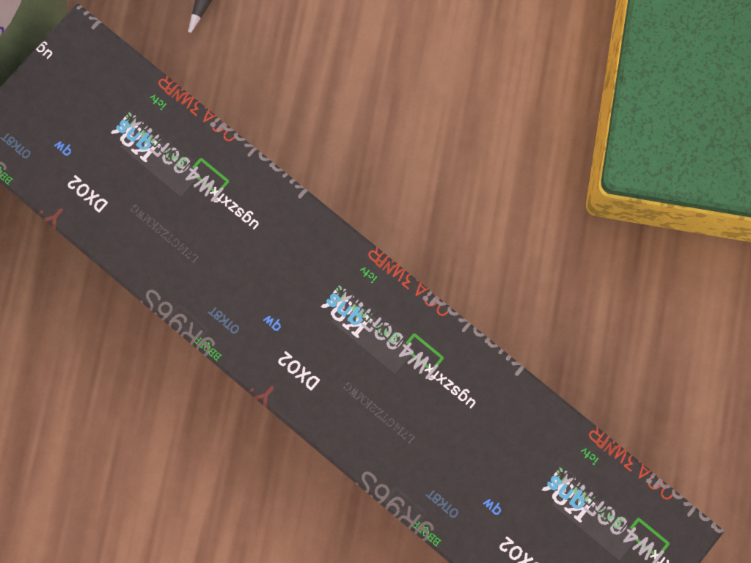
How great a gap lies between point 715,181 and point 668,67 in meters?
0.03

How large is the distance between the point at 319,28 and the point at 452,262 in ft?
0.25

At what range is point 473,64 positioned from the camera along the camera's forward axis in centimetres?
35.7

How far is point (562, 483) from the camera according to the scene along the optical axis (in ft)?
0.99

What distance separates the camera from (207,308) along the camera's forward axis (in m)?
0.31

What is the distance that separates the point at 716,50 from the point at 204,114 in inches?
5.03

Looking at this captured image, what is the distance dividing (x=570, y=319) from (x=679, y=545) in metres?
0.07

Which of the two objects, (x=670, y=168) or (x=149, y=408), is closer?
(x=670, y=168)

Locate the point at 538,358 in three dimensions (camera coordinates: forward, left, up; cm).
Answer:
(34.4, -4.3, -2.0)

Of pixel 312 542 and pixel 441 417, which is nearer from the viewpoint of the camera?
pixel 441 417

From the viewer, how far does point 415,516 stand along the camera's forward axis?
0.30 m

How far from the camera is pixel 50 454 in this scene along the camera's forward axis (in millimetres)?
341

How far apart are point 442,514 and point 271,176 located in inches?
3.55

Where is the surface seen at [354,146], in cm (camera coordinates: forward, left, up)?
(35.4, 0.6, 3.7)

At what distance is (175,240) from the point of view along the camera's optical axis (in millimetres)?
312

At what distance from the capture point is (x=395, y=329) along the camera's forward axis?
1.010ft

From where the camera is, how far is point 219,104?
1.168ft

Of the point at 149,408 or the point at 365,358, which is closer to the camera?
the point at 365,358

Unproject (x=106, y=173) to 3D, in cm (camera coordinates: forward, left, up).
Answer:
(31.5, 6.5, 2.6)

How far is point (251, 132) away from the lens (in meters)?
0.35

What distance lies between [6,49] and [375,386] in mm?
125
